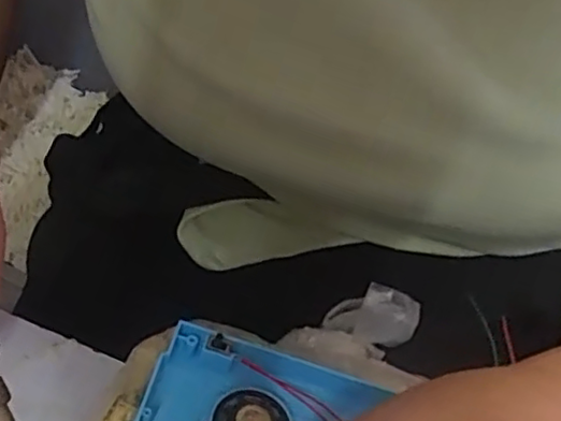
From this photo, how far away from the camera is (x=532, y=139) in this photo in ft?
0.832

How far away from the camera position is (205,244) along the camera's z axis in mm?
380

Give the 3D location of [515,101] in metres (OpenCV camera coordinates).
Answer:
(0.071, -0.032, 0.245)

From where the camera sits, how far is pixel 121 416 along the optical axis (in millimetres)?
231

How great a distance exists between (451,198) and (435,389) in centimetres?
10.1

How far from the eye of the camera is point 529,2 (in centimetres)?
22.9

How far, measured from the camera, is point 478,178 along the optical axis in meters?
0.269

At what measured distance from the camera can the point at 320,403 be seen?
0.840 feet

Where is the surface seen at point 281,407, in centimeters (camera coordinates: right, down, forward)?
(0.0, 7.5, 25.2)

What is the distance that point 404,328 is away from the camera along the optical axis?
0.293 metres

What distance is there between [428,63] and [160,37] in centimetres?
9.9

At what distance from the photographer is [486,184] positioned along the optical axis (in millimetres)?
271

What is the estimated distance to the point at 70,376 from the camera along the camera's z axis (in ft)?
0.914

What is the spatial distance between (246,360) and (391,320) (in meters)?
0.067

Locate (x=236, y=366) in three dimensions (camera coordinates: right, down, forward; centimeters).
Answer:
(-1.7, 6.0, 25.5)
